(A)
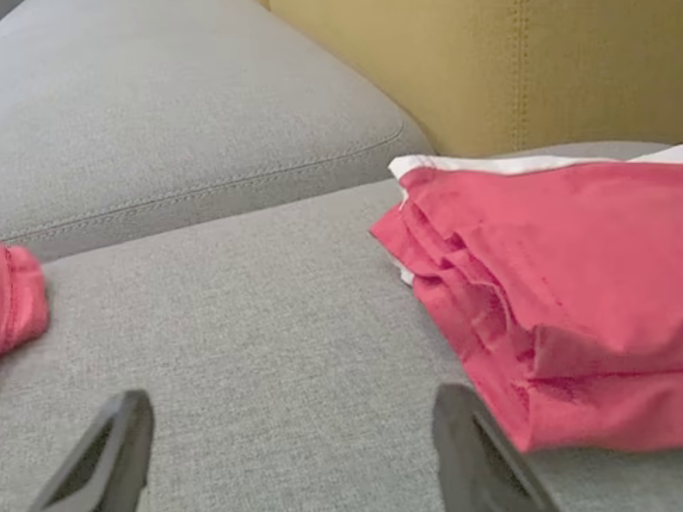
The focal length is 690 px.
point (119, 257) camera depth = 36.5 centimeters
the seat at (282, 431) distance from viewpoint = 22.0 centimeters
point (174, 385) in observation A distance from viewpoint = 24.8 centimeters
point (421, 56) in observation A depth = 66.2 centimeters
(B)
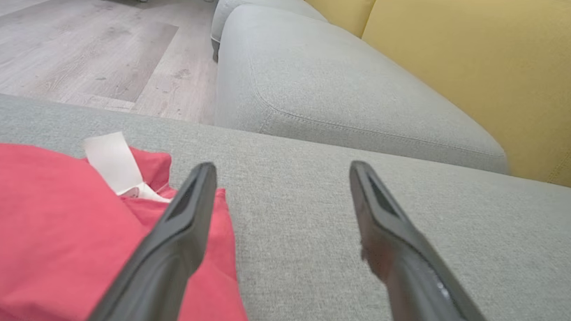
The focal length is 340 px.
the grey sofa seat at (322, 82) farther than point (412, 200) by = 31.8 centimeters
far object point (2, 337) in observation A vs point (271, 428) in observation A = point (2, 337) in observation A
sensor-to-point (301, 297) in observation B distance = 19.4 centimeters
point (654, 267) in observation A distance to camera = 21.4 centimeters
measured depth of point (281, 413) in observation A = 22.8 centimeters
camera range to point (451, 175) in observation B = 41.5 centimeters
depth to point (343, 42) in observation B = 105.1 centimeters
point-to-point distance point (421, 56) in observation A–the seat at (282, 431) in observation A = 50.8 centimeters
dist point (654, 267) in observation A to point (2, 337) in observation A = 24.8 centimeters
